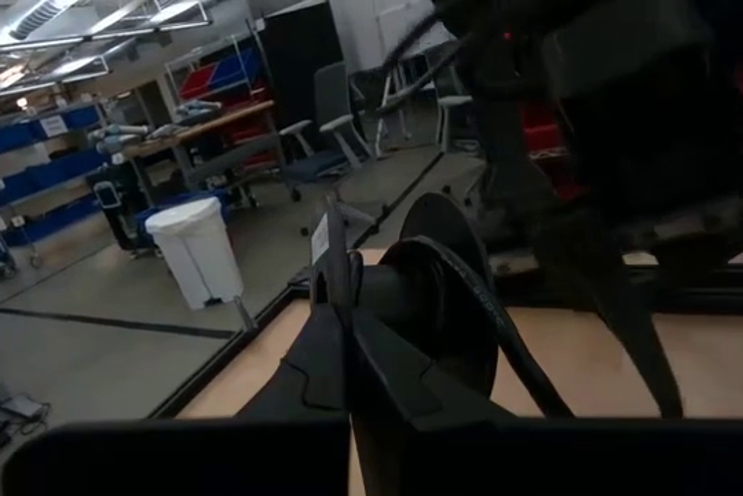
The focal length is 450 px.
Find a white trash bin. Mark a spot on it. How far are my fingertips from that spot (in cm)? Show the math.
Where the fingertips would meet: at (353, 329), depth ≈ 11.0 cm
White trash bin: at (189, 232), depth ≈ 254.8 cm
Ahead = object depth - fingertip depth = 254.8 - 11.0 = 243.8 cm
Right of the fingertips ≈ -71.4 cm
Down from the fingertips ≈ -13.1 cm
Straight-line distance = √(ahead² + right² + down²) = √(243.8² + (-71.4)² + (-13.1)²) = 254.4 cm
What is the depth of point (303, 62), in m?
4.413
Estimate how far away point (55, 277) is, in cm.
443.4
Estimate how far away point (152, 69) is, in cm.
567.0
